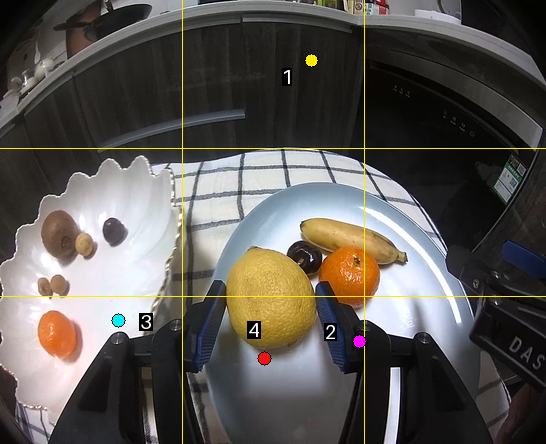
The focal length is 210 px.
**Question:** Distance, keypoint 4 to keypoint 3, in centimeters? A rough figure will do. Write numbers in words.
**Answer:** Thirteen centimetres.

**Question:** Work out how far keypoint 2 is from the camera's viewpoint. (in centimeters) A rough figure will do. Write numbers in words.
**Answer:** Seven centimetres.

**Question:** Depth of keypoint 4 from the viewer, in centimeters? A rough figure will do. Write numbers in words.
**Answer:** Thirteen centimetres.

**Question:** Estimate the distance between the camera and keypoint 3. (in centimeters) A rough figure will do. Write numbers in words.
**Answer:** Fourteen centimetres.

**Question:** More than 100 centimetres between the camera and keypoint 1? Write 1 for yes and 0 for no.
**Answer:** 0

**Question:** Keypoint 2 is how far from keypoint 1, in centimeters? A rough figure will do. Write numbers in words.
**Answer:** Seventy-five centimetres.

